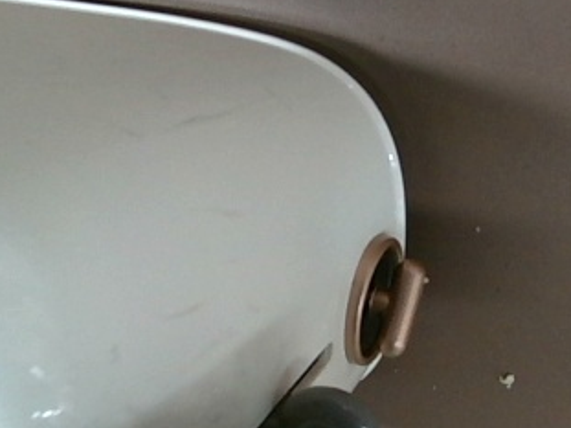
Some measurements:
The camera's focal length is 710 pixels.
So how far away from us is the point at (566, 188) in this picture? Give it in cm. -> about 21.6 centimetres
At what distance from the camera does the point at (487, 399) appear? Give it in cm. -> about 25.8 centimetres
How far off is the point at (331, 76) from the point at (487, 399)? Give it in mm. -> about 134 millimetres
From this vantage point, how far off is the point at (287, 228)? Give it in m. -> about 0.167 metres
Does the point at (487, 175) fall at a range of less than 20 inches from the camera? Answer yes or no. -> yes
